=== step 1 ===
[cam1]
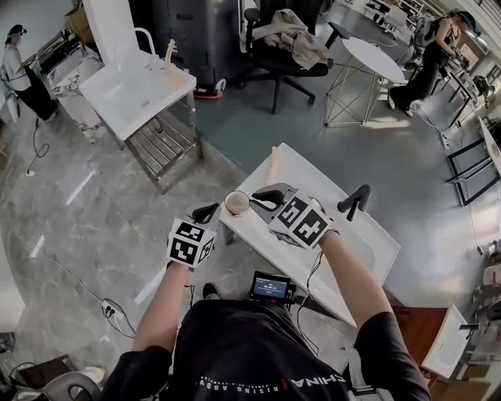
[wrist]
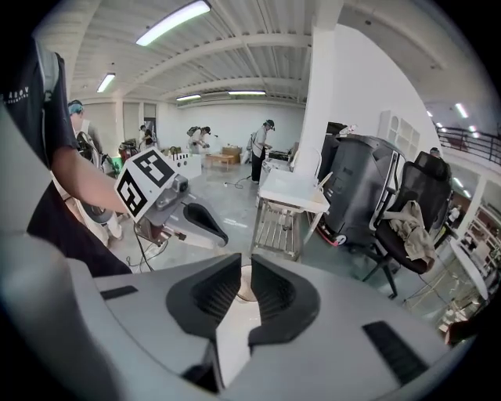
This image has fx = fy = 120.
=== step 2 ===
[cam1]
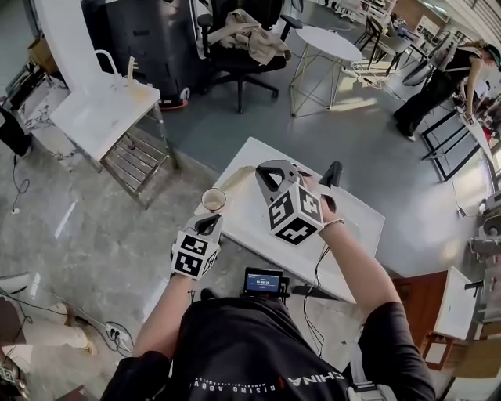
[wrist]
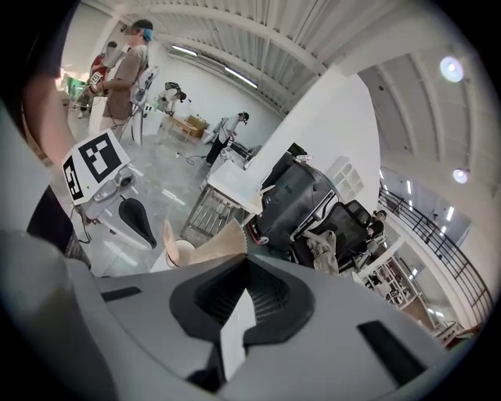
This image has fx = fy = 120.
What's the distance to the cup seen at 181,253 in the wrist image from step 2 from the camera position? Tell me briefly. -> Depth: 0.27 meters.
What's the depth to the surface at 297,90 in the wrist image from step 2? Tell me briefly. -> It's roughly 2.30 meters from the lens.
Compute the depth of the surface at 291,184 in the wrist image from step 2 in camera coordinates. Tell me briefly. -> Approximately 1.25 meters.
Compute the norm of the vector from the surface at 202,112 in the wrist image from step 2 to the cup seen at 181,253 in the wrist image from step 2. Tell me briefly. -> It's about 5.23 meters.
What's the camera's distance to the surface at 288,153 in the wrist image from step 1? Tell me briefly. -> Somewhere near 2.48 meters.
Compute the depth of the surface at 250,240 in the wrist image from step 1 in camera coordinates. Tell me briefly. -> Somewhere near 1.42 meters.
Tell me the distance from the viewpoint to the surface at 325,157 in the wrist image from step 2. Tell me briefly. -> Close to 2.21 meters.
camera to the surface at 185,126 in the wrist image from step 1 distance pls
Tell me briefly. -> The surface at 185,126 in the wrist image from step 1 sits about 4.92 meters away.
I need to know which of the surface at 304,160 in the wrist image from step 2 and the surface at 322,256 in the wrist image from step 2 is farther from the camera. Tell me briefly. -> The surface at 304,160 in the wrist image from step 2 is the more distant one.
